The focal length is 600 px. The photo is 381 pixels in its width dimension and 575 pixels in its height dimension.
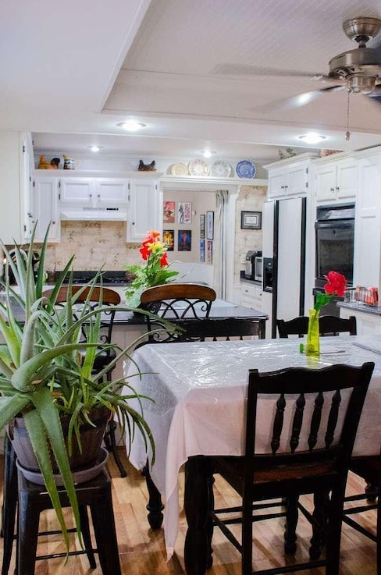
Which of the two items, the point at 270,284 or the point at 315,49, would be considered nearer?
the point at 315,49

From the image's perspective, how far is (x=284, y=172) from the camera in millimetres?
6405

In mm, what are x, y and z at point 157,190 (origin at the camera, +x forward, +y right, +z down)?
(7166, -392, -1143)

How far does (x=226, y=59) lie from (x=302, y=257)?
9.46 ft

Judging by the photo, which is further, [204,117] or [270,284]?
[270,284]

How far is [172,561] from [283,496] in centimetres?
68

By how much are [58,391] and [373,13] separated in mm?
2167

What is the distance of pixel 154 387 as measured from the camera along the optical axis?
240cm

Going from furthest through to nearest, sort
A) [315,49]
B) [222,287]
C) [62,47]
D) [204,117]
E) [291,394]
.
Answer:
[222,287]
[204,117]
[315,49]
[62,47]
[291,394]

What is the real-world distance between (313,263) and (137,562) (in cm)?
391

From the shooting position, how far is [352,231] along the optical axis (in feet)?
17.4

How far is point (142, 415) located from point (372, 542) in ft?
4.30

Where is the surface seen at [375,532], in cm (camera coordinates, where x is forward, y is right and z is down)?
(270, 86, 114)

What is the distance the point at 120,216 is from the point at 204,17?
4431mm

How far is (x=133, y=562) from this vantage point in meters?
2.47

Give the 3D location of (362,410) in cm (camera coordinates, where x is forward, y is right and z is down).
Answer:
(229, 67, 48)

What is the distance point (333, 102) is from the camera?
414 cm

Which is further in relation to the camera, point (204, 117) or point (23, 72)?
point (204, 117)

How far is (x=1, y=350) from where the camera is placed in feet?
6.01

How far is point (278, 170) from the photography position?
258 inches

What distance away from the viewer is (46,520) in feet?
9.34

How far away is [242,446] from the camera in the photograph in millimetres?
2129

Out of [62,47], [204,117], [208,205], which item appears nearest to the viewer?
[62,47]
